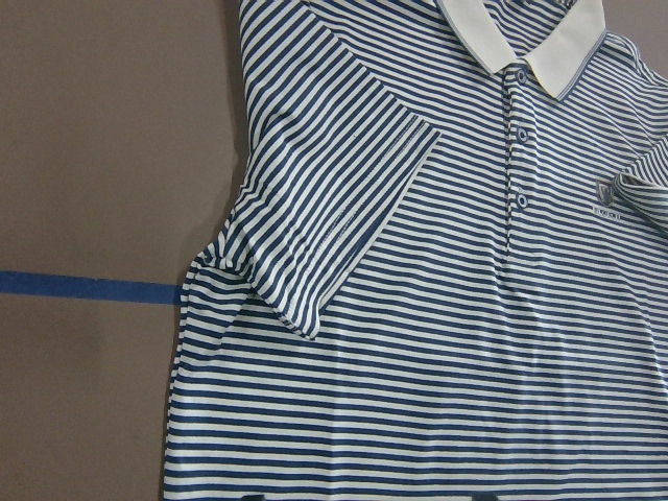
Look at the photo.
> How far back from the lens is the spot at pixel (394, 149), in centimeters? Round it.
Its depth is about 31 centimeters.
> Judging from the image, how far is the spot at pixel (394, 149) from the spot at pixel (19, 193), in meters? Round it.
I get 0.21 meters.
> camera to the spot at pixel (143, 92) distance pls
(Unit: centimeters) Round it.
Approximately 26 centimeters.
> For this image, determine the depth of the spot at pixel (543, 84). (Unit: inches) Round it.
The camera is 15 inches from the spot at pixel (543, 84).
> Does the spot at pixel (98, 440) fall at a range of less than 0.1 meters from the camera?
No.
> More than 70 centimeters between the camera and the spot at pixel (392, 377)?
No.
